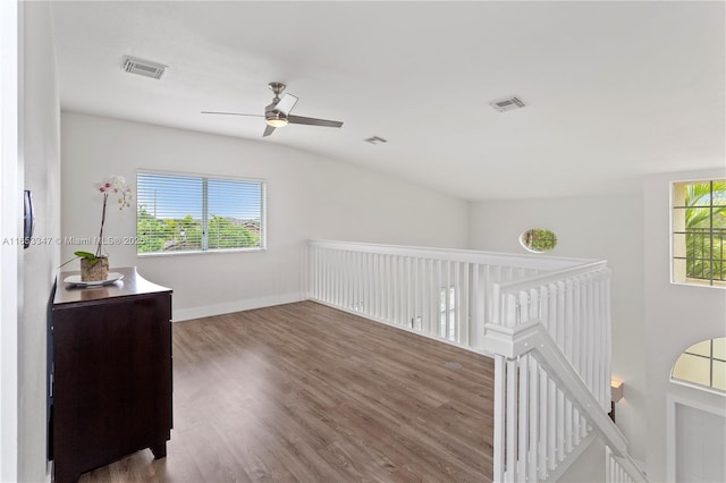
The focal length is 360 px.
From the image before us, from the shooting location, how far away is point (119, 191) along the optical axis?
91.6 inches

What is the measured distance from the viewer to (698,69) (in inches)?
110

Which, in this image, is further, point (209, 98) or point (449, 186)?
point (449, 186)

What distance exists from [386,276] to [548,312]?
8.33 feet

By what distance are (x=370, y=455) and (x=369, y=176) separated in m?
5.47

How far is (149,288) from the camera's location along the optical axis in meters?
2.11

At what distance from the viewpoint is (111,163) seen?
4.30m

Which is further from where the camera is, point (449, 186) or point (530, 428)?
point (449, 186)

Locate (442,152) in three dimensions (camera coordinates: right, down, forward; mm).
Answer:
(1238, -1378, 5516)

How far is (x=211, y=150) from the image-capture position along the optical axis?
5.06 metres

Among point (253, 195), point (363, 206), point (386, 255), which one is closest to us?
point (386, 255)

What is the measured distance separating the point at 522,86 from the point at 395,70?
3.95 feet

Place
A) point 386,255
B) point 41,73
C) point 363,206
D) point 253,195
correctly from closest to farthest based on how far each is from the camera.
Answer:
point 41,73
point 386,255
point 253,195
point 363,206

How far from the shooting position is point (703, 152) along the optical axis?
168 inches

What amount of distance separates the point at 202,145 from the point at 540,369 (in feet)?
16.0

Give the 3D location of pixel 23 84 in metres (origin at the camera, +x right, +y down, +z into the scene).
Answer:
(-0.85, -0.39, 0.89)

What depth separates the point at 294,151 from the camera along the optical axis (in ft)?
19.3

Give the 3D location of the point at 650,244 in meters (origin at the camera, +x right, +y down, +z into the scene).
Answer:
(4.50, 0.04, 5.58)

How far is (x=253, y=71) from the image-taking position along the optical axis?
3.14 meters

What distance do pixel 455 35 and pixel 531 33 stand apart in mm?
513

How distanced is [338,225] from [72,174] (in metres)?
3.78

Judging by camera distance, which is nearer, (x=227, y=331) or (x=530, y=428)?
(x=530, y=428)

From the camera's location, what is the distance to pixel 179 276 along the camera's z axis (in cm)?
482
